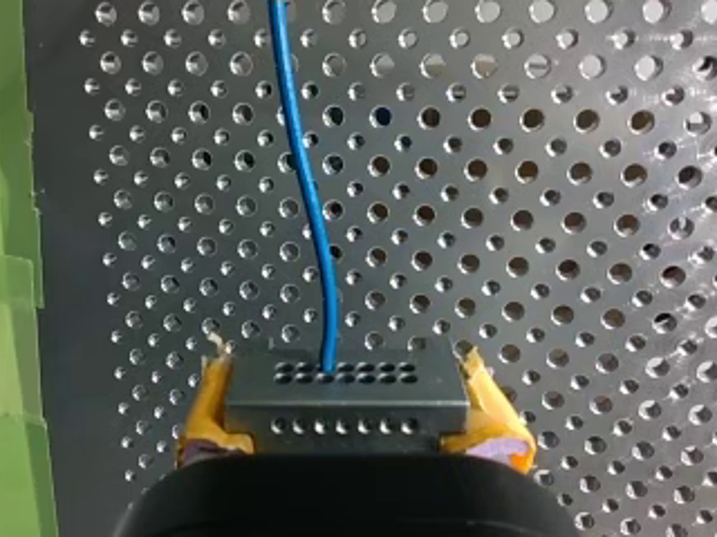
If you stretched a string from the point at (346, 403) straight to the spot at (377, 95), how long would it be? Approx. 19.1cm.
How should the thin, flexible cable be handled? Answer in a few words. Gently, without sharply bending it.
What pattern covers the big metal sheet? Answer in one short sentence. It is covered with rows of round holes in alternating larger and smaller sizes.
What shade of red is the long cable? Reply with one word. Blue
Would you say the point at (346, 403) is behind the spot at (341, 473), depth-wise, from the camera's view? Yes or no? Yes.
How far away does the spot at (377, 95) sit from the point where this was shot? Approx. 27.9cm.
